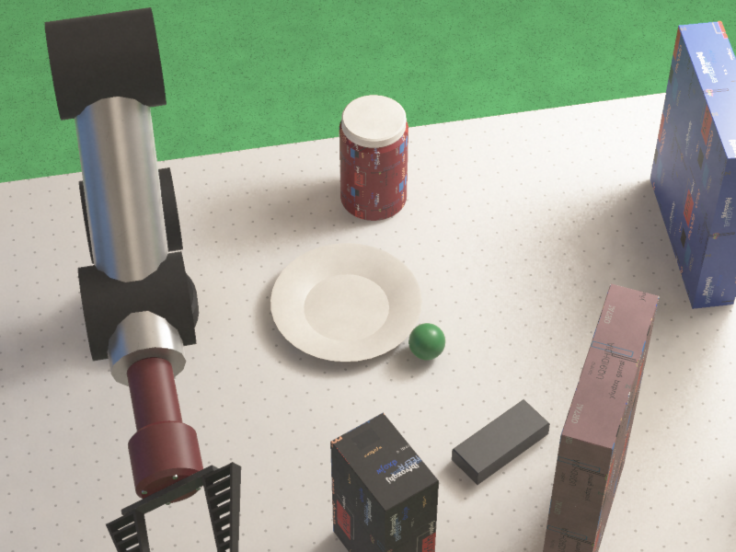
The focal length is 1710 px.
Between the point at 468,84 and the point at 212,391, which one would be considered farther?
the point at 468,84

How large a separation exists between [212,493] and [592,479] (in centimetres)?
35.4

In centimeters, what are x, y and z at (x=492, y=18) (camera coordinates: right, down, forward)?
(26.9, -55.5, 368.0)

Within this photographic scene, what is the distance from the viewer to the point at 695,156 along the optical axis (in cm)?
194.1

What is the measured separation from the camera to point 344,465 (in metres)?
1.689

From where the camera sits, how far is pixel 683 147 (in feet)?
6.516

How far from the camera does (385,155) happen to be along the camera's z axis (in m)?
2.015

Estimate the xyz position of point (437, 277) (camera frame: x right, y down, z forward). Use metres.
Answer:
(0.084, 0.002, 2.052)

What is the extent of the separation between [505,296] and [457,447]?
0.790 feet

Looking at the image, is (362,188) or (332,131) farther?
(332,131)

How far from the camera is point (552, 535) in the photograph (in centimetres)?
168.2

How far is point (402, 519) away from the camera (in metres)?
1.676

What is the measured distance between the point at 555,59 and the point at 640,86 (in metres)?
0.190

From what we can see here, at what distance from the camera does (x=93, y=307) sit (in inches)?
62.89

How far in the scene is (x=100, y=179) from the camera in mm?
1596

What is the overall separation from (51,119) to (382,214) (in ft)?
5.135

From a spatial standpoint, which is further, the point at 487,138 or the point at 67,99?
the point at 487,138
